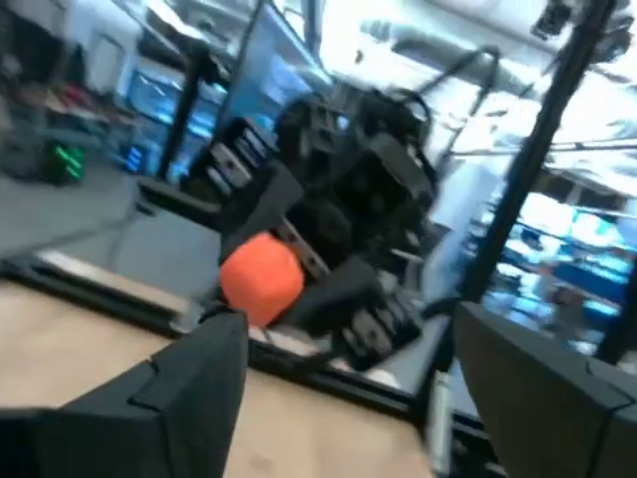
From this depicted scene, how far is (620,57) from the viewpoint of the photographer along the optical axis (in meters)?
3.356

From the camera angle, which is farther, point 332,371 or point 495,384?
point 332,371

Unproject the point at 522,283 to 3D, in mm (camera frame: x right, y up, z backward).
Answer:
(2310, -505, -4901)

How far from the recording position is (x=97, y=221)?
13.214ft

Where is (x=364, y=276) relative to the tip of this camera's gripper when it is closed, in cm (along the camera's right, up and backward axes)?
(1.9, -0.2, -14.1)

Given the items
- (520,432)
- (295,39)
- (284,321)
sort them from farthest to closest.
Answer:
1. (295,39)
2. (284,321)
3. (520,432)

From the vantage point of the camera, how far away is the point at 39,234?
10.495 ft

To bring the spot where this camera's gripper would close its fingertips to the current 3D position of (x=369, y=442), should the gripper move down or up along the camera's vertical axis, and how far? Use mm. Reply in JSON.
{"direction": "down", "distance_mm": 282}

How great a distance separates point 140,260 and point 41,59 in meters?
2.761

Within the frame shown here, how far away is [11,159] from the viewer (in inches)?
172.29

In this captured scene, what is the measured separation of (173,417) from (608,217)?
5.641 m

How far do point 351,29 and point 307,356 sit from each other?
4.181 m

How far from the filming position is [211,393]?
0.077 metres

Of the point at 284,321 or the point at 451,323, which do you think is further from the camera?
the point at 451,323

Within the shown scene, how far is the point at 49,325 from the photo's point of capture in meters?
0.605

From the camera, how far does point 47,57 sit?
14.820 feet

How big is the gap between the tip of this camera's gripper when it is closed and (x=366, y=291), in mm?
142

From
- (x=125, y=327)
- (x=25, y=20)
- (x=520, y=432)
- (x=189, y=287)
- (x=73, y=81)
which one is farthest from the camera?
(x=73, y=81)

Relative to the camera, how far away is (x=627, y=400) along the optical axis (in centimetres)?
6.1

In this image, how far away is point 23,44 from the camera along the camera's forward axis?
4.272 m

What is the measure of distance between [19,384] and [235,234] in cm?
41.1

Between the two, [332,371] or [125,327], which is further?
[332,371]

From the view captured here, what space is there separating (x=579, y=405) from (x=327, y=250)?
0.217 metres

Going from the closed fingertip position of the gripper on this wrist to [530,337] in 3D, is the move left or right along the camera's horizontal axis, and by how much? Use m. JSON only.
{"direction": "right", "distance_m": 0.034}

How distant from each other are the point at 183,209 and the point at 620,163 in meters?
4.997

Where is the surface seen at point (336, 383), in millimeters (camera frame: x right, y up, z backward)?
(30, -248, -739)

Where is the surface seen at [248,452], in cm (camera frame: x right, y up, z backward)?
(-8.5, -25.8, -51.5)
